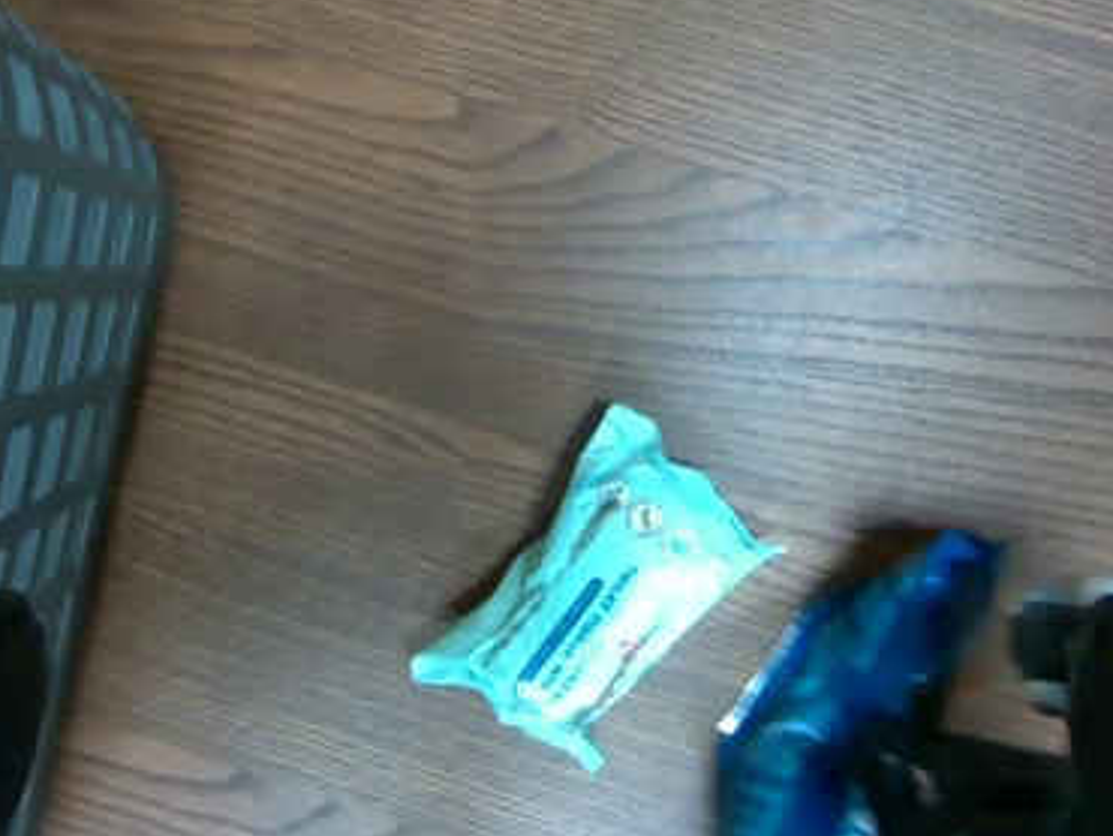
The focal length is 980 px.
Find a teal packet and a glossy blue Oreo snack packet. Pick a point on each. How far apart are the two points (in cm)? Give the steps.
Teal packet: pixel (645, 551), depth ≈ 35.6 cm
Glossy blue Oreo snack packet: pixel (864, 657), depth ≈ 35.2 cm
Difference across the image ≈ 8.8 cm
Depth difference = 35.6 − 35.2 = 0.4 cm
Distance = √(difference across the image² + depth difference²) = √(8.8² + 0.4²) = 8.8 cm
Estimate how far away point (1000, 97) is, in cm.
38.3
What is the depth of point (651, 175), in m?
0.389
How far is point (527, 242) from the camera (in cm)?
39.1
